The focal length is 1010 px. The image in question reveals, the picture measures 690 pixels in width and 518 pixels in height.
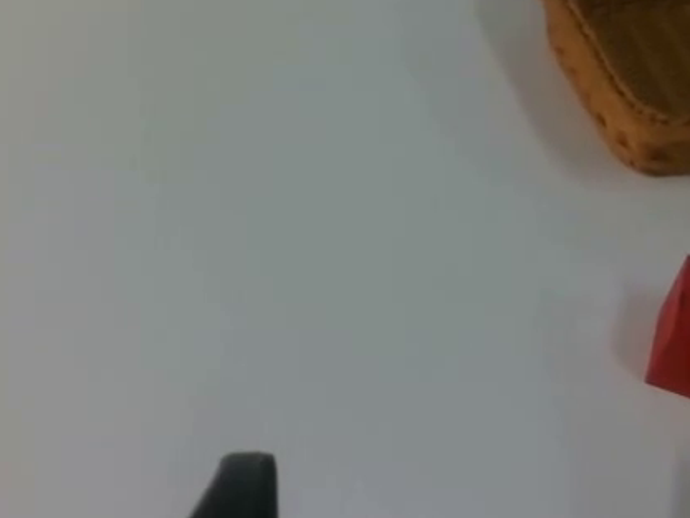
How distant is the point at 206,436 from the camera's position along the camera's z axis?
1.601ft

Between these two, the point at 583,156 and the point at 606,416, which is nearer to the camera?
the point at 606,416

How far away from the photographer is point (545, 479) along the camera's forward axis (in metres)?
0.49

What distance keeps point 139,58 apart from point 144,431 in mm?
272

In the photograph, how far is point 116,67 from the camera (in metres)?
0.65

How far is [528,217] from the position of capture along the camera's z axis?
1.923 feet

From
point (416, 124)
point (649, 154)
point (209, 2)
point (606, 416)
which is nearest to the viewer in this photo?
point (606, 416)

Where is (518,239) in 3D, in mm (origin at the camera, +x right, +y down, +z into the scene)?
(98, -11, 576)

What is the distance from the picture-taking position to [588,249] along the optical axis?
0.57 m

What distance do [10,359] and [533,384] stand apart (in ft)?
0.86

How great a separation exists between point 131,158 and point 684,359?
1.065 ft

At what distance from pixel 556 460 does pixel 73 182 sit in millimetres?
308

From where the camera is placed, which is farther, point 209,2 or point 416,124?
point 209,2

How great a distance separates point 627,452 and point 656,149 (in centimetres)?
17.9

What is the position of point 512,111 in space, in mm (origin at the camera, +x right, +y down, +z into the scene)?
(105, -92, 640)

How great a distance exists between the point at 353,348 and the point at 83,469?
0.15 meters

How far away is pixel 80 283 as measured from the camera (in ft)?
1.77

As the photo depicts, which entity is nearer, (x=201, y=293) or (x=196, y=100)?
(x=201, y=293)

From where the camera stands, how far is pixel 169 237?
563 millimetres

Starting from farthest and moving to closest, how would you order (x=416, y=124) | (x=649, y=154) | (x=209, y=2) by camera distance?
1. (x=209, y=2)
2. (x=416, y=124)
3. (x=649, y=154)

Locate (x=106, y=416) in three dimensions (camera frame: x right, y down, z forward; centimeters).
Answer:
(-11.6, 7.6, 49.1)

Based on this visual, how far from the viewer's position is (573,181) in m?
0.61

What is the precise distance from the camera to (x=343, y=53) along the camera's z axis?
0.67 meters
